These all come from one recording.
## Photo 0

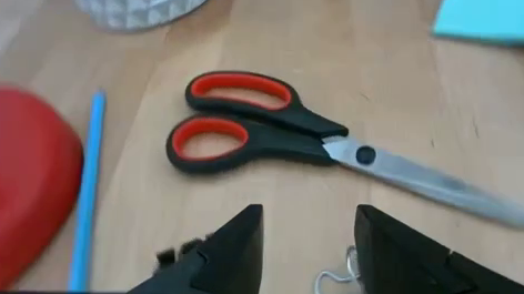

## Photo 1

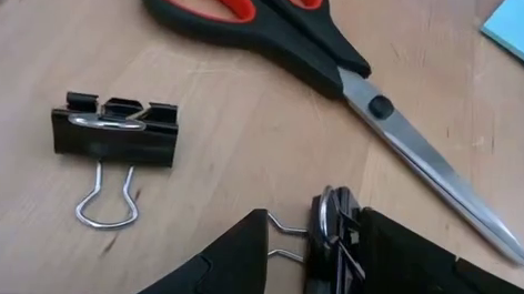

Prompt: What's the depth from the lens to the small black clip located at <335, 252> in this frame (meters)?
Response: From the lens, the small black clip located at <335, 252> is about 0.106 m away.

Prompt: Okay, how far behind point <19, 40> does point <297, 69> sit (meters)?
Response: From the viewpoint, point <297, 69> is farther than point <19, 40> by approximately 0.025 m.

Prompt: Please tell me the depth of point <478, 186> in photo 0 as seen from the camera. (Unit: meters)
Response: The depth of point <478, 186> in photo 0 is 0.167 m.

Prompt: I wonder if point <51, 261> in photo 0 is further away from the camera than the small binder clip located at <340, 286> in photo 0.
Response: Yes.

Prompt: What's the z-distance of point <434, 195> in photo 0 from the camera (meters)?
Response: Point <434, 195> in photo 0 appears at a camera distance of 0.164 m.

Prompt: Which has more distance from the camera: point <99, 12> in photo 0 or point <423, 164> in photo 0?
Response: Comparing point <99, 12> in photo 0 and point <423, 164> in photo 0, the more distant object is point <99, 12> in photo 0.

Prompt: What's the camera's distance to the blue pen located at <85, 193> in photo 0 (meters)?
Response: From the lens, the blue pen located at <85, 193> in photo 0 is about 0.188 m away.

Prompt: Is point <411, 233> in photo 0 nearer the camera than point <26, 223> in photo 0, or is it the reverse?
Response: When point <411, 233> in photo 0 and point <26, 223> in photo 0 are compared by distance to the camera, the closer is point <411, 233> in photo 0.

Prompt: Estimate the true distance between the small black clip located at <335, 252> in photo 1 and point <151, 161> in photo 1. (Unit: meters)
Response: Point <151, 161> in photo 1 lies at a distance from the small black clip located at <335, 252> in photo 1 of about 0.061 m.

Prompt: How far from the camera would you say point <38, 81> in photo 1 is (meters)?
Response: The estimated depth of point <38, 81> in photo 1 from the camera is 0.116 m.

